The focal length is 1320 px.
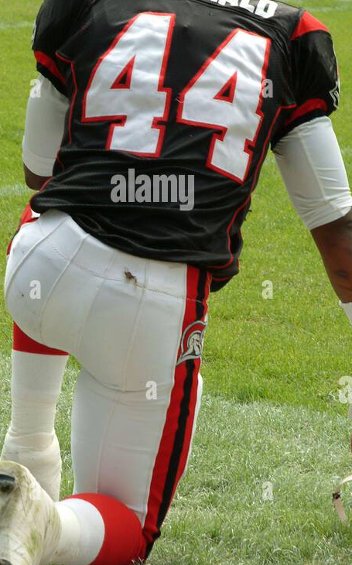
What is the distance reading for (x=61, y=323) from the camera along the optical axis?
106 inches

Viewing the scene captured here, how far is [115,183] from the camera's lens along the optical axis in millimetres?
2697

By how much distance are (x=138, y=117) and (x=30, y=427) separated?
765 millimetres

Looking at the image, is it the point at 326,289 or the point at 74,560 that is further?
the point at 326,289

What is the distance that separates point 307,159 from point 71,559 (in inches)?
38.4

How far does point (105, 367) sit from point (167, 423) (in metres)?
0.18

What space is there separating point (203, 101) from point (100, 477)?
82 cm

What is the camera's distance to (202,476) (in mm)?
3415

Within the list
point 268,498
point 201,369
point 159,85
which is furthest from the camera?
point 201,369

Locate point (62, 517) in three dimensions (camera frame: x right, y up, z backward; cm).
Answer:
(-22, -46, -261)

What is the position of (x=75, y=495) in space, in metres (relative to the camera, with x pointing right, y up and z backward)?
(-0.21, -0.45, -2.79)

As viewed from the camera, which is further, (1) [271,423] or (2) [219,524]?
(1) [271,423]

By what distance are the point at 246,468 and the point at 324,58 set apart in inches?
45.9

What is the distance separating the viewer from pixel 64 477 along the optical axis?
11.1ft

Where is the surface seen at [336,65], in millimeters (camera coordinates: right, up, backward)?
(347, 471, -2858)

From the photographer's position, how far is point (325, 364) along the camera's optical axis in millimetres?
4180

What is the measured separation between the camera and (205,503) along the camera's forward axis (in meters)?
3.28

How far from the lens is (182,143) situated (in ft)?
8.82

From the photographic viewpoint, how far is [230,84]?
2.71 meters

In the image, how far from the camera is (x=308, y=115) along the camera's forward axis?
283 cm

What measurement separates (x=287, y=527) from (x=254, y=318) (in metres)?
1.54

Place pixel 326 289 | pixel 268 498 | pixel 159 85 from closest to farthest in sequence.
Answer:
pixel 159 85 < pixel 268 498 < pixel 326 289
